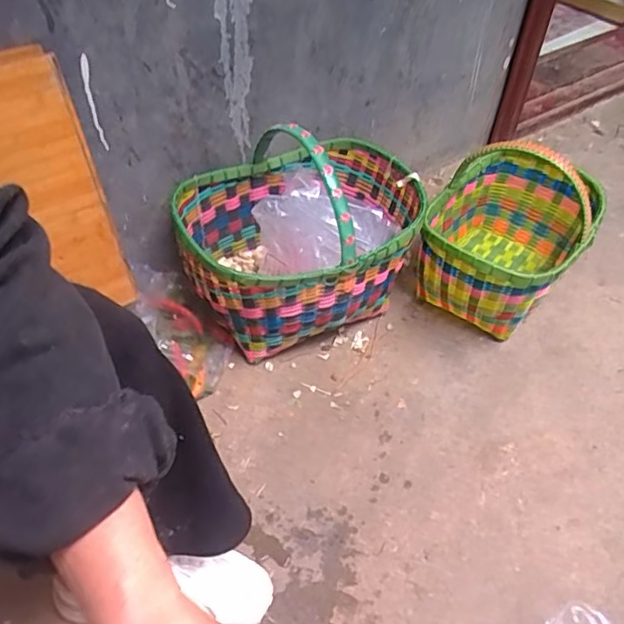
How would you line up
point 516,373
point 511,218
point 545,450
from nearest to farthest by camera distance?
1. point 545,450
2. point 516,373
3. point 511,218

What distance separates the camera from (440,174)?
1.318m

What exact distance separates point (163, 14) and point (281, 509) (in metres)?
0.678

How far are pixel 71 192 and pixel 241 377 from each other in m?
0.379

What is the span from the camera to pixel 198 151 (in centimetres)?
91.5

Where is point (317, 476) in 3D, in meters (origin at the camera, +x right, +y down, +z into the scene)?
(0.008, 0.234, 0.830)

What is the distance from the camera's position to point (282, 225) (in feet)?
2.912

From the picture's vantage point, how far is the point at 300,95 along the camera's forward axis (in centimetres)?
97.7

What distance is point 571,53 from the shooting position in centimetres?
162.1

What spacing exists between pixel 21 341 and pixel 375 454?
25.60 inches

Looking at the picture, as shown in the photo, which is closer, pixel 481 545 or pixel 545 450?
pixel 481 545

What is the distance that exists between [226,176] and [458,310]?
0.454 m

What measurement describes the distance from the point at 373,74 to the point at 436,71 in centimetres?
17.3

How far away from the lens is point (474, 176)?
1.068 meters

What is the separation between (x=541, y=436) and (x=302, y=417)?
1.198 feet

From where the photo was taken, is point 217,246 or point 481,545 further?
point 217,246

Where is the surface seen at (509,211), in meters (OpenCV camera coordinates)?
(0.387, -0.196, 1.141)

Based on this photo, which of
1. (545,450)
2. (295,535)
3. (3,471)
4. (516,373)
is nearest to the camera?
(3,471)

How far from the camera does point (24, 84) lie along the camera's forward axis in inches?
25.22

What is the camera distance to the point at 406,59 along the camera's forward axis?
1.063 metres

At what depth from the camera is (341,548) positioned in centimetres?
77.0

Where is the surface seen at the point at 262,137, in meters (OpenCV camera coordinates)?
(-0.080, -0.282, 0.944)

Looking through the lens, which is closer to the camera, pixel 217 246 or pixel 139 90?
pixel 139 90
